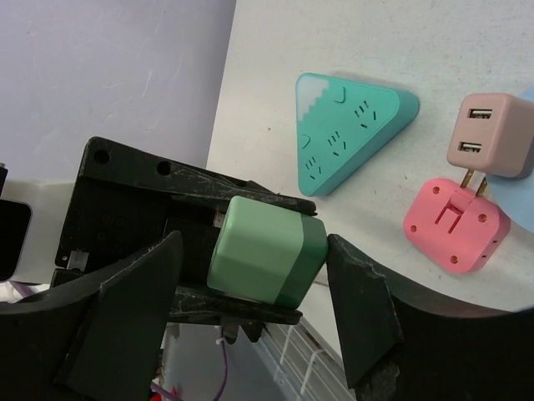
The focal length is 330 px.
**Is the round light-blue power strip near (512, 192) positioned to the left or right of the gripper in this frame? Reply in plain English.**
Measured against the claw, the round light-blue power strip near (512, 192) lies right.

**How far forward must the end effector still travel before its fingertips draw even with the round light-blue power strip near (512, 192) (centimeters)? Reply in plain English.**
Along the gripper's pointing direction, the round light-blue power strip near (512, 192) lies ahead of the fingertips by 4.8 centimeters.

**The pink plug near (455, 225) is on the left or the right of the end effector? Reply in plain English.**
Compared with the jaws, the pink plug near (455, 225) is off to the right.

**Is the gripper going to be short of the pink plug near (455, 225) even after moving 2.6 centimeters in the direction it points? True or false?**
true

